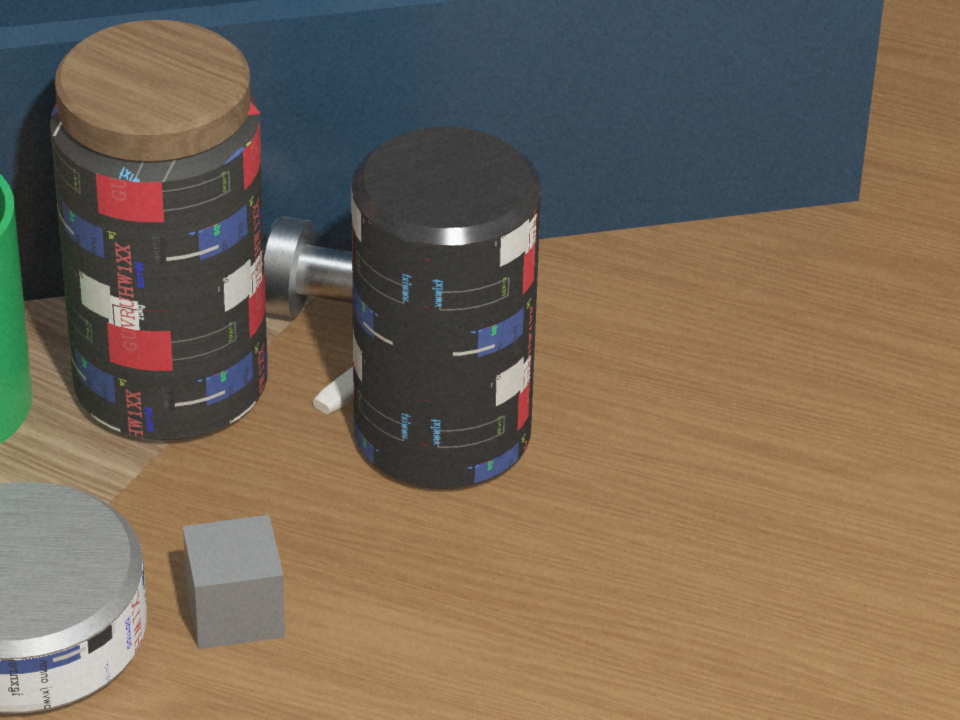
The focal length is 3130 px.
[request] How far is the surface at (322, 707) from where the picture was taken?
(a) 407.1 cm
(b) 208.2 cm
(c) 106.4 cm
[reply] c
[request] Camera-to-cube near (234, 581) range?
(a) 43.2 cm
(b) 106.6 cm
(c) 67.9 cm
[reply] b
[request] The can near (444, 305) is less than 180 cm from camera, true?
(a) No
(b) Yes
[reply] b
